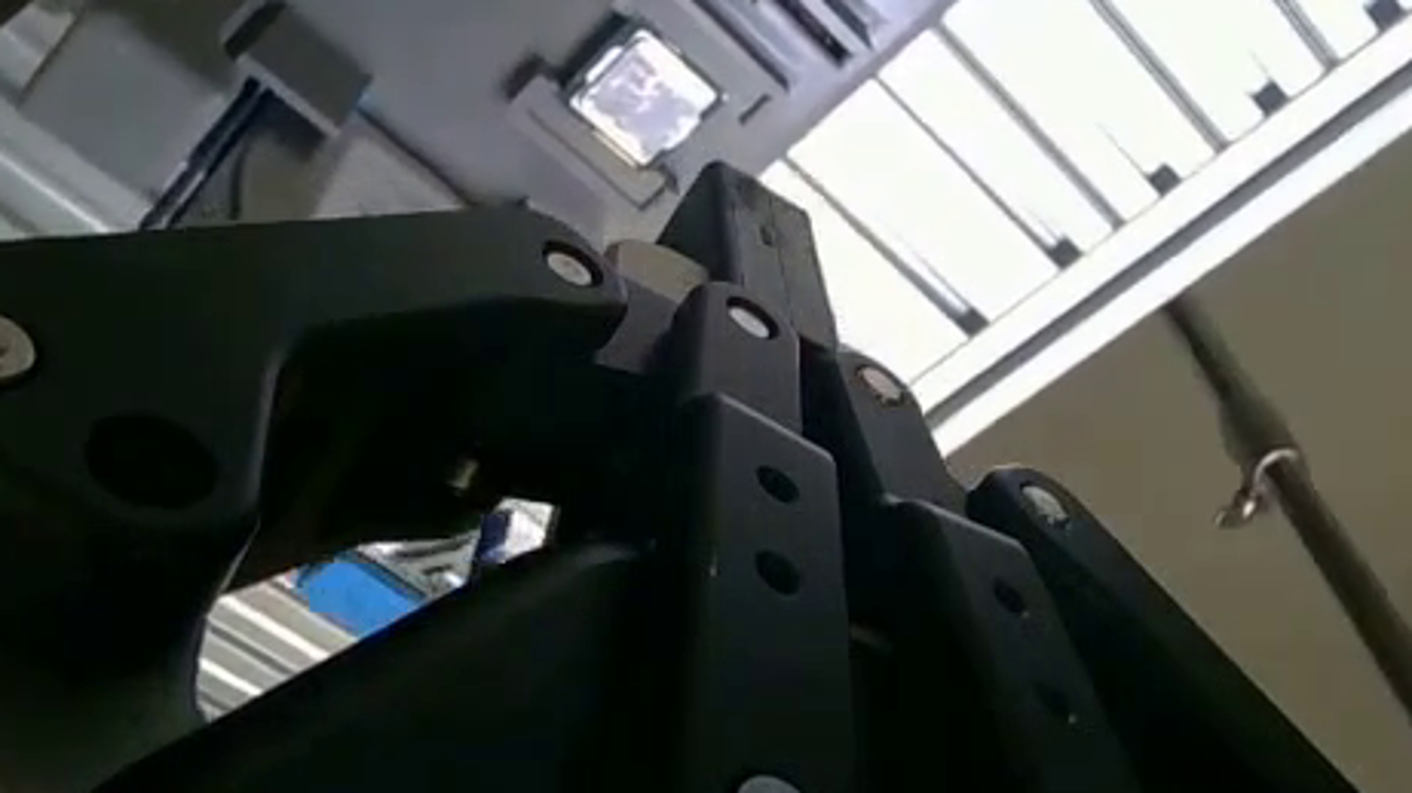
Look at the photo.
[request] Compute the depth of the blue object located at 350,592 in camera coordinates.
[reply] 10.5 in
